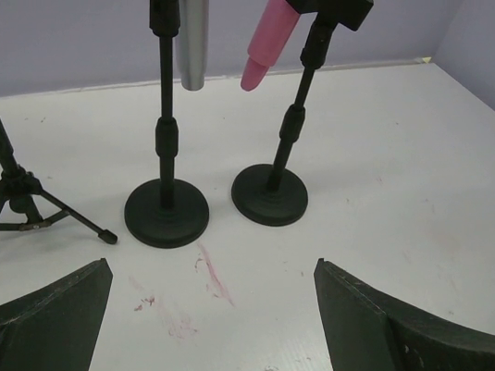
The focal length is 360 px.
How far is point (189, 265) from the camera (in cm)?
43.8
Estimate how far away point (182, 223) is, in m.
0.459
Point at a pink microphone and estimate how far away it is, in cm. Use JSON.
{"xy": [278, 18], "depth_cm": 32.0}
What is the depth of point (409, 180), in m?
0.587
